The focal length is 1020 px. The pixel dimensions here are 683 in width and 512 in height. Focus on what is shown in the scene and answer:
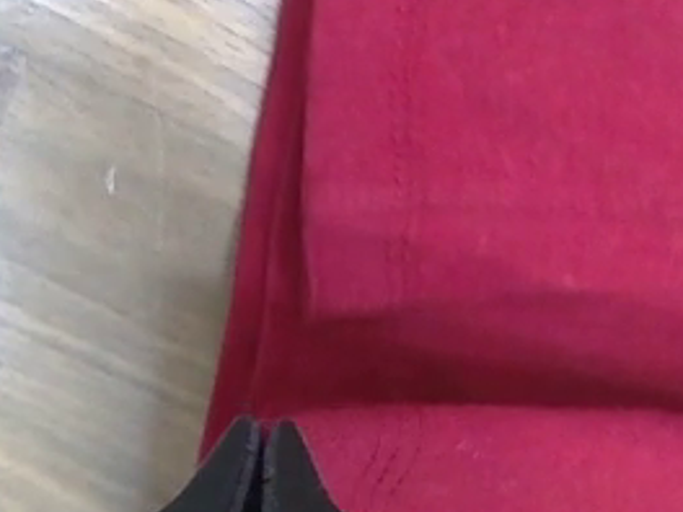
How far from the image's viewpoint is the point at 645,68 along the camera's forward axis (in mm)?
205

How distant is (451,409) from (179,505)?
120mm

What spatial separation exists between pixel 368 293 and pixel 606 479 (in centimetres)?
7.4

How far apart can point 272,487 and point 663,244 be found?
0.426 feet

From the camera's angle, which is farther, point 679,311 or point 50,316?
point 679,311

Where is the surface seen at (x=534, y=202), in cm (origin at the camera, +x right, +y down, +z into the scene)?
(3.9, -1.0, 20.7)

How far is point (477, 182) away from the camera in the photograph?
0.666 feet

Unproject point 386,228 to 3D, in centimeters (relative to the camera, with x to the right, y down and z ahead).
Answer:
(0.9, -0.5, 19.9)

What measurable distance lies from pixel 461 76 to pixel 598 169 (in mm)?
35

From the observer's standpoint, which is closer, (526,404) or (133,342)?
(133,342)

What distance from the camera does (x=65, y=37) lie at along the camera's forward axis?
18.6 cm

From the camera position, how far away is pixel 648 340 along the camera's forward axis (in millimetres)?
223

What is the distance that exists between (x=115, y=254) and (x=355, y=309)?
0.049 m

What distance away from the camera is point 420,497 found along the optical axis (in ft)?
0.719

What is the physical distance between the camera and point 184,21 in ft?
0.624

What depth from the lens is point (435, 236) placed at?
203 mm

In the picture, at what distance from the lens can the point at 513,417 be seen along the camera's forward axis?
22.2 centimetres

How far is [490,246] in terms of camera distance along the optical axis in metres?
0.208

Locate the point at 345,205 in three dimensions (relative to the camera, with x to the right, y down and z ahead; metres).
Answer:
(0.001, -0.009, 0.195)

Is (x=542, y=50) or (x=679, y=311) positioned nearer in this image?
(x=542, y=50)

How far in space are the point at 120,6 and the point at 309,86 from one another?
3.8 centimetres
